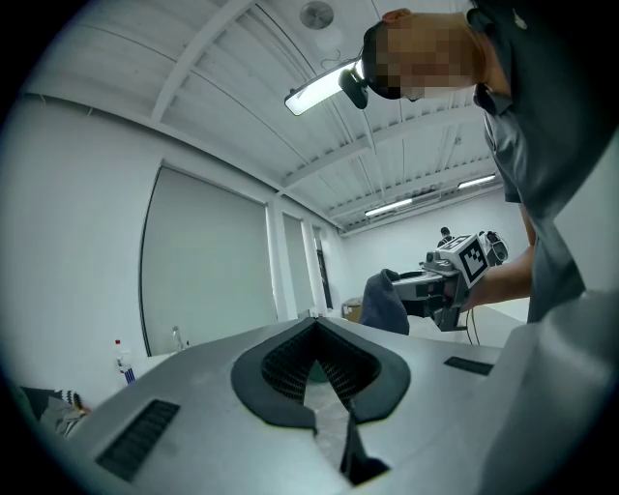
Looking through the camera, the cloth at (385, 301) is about sixteen centimetres away.
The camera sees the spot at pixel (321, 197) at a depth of two hundred ninety-seven centimetres.
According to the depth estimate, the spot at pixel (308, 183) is two hundred forty-four centimetres from the camera.
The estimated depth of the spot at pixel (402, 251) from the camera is three hundred forty-five centimetres.
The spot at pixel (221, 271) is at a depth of one hundred thirty-nine centimetres.
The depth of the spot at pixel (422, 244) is three hundred twenty-six centimetres.
